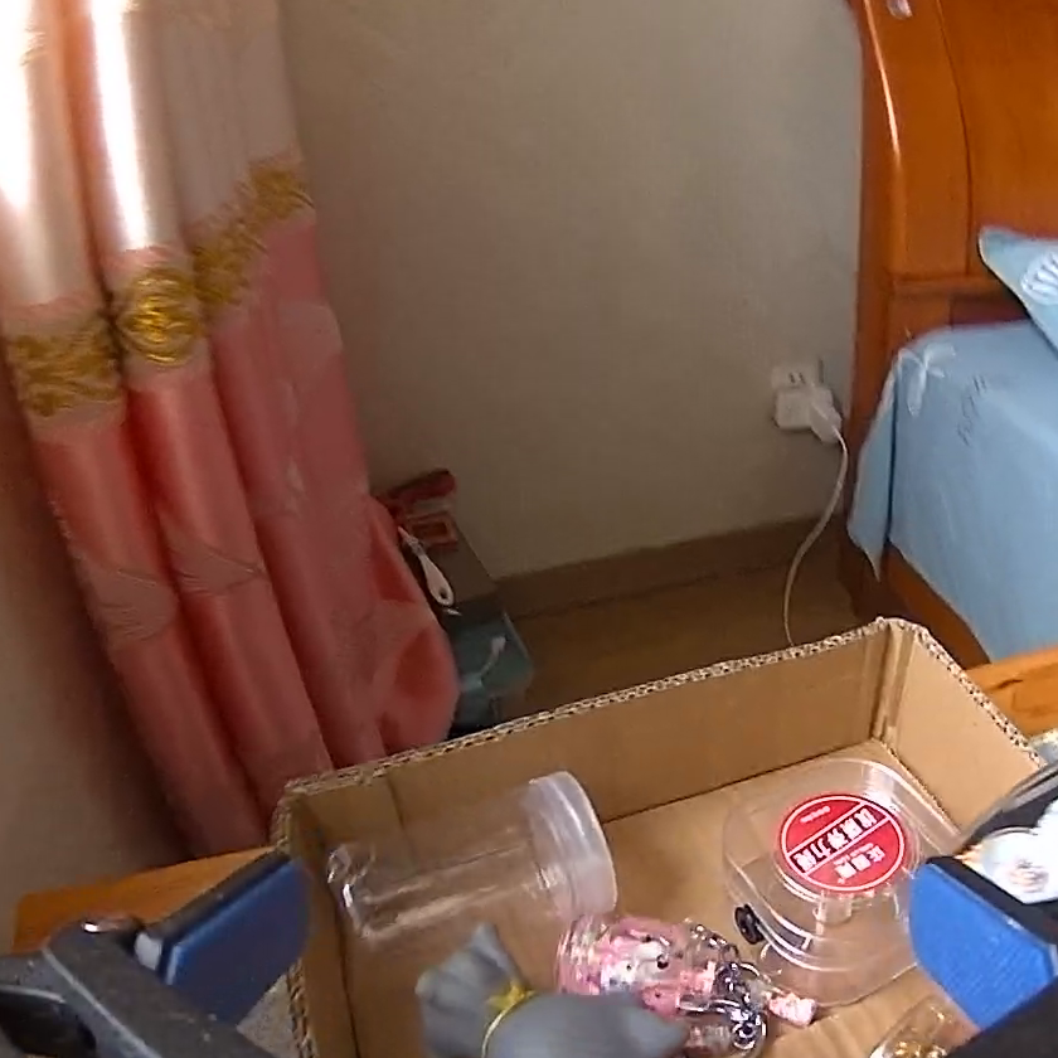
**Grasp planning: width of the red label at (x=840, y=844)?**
0.044 m

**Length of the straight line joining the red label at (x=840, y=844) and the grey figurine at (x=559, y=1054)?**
0.118 m

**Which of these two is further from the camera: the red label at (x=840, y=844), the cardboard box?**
The cardboard box

